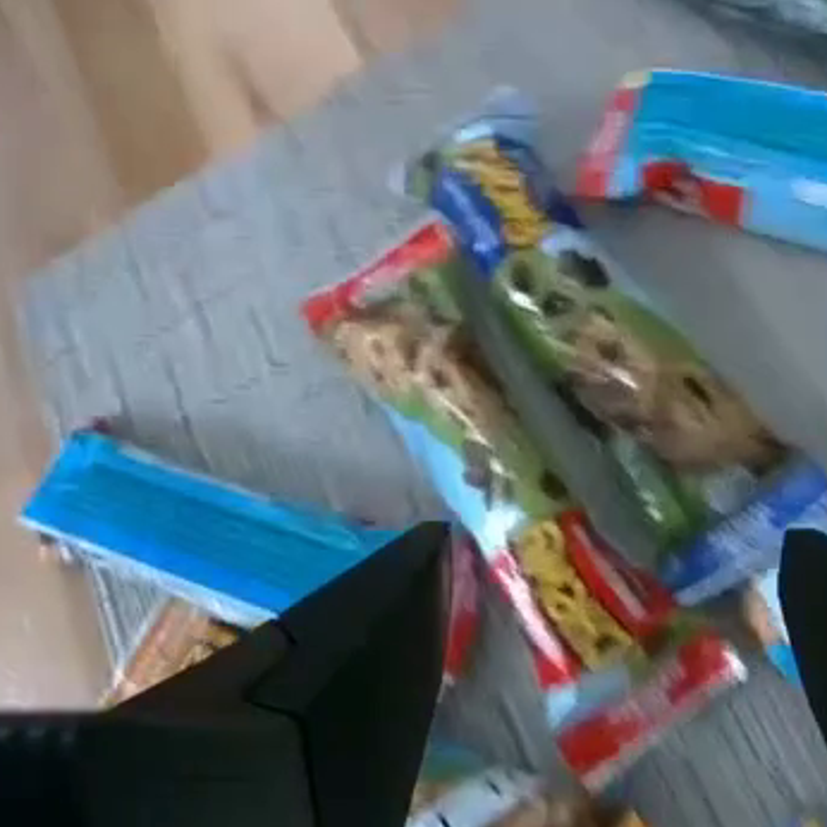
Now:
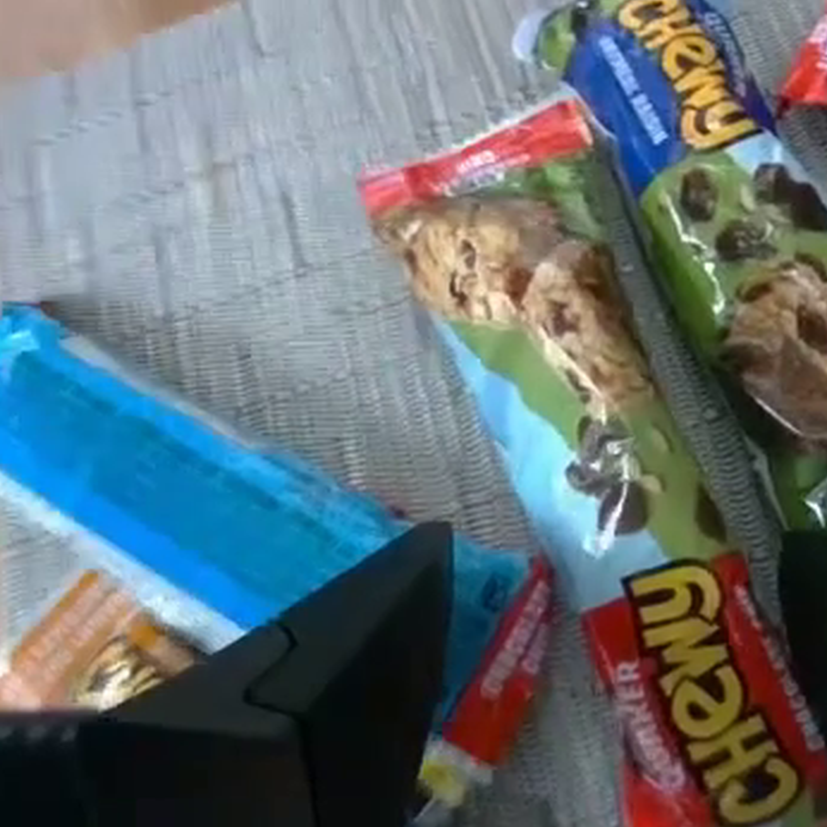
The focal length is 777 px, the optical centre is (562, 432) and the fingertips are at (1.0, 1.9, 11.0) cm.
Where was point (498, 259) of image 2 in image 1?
[403, 344]
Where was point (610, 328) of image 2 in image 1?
[471, 380]
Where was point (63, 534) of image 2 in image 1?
[147, 578]
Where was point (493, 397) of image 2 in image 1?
[414, 437]
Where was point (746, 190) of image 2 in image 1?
[553, 269]
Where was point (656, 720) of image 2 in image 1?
[539, 618]
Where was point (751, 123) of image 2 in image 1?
[552, 223]
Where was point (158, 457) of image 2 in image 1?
[201, 517]
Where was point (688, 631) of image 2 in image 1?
[549, 561]
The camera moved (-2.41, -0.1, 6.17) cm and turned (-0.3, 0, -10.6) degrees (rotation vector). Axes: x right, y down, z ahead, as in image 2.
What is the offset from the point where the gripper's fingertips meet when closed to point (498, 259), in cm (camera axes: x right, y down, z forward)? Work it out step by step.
Match in image 1: (403, 344)
Lens distortion: small
With the camera's turn undone = (403, 344) rotated by (0.3, 0, 10.6) degrees = (422, 312)
Parallax in x = 422 - 498 = -76 px
Pixels from centre = 422 - 562 = -140 px
Depth = (focal length * move right - pixels from centre * move ahead) / parallax = (777 * (-2.41) - (-140) * 6.17) / (-76) = (-1872.57 - (-863.8)) / (-76) = -1008.77 / (-76) = 13.3 cm
Right of the camera = (x - centre x) * depth / focal length = (498 - 562) * 13.3 / 777 = -1.1 cm
Down from the camera = (y - centre y) * depth / focal length = (259 - 432) * 13.3 / 777 = -3.0 cm
Offset = (right, down, depth) - fingertips = (-1.1, -3.0, 13.3) - (1.0, 1.9, 11.0) = (-2.1, -4.9, 2.3) cm
Would closing now pinch that exact spot? no
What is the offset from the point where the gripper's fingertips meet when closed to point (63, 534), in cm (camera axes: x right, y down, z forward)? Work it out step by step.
Match in image 1: (147, 578)
Lens distortion: small
With the camera's turn undone = (147, 578) rotated by (0.3, 0, 10.6) degrees = (128, 495)
Parallax in x = 128 - 63 = 65 px
Pixels from centre = 128 - 562 = -434 px
Depth = (focal length * move right - pixels from centre * move ahead) / parallax = (777 * (-2.41) - (-434) * 6.17) / 65 = (-1872.57 - (-2677.78)) / 65 = 805.21 / 65 = 12.4 cm
Right of the camera = (x - centre x) * depth / focal length = (63 - 562) * 12.4 / 777 = -8.0 cm
Down from the camera = (y - centre y) * depth / focal length = (534 - 432) * 12.4 / 777 = 1.6 cm
Offset = (right, down, depth) - fingertips = (-8.0, 1.6, 12.4) - (1.0, 1.9, 11.0) = (-9.0, -0.3, 1.4) cm
Would closing now pinch that exact spot? no
